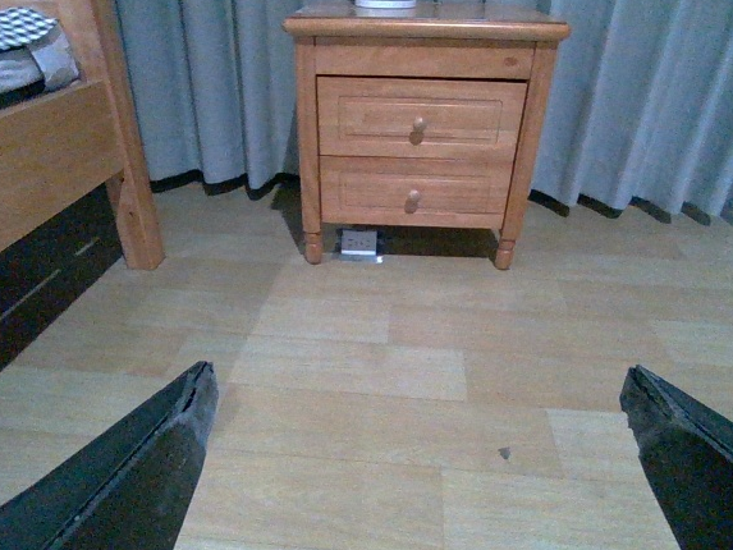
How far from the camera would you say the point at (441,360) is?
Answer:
The point at (441,360) sits about 87.2 cm away.
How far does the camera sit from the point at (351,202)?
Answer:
About 101.9 cm.
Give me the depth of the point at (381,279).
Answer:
Depth: 108.4 cm.
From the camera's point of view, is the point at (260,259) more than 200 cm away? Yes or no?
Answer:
no
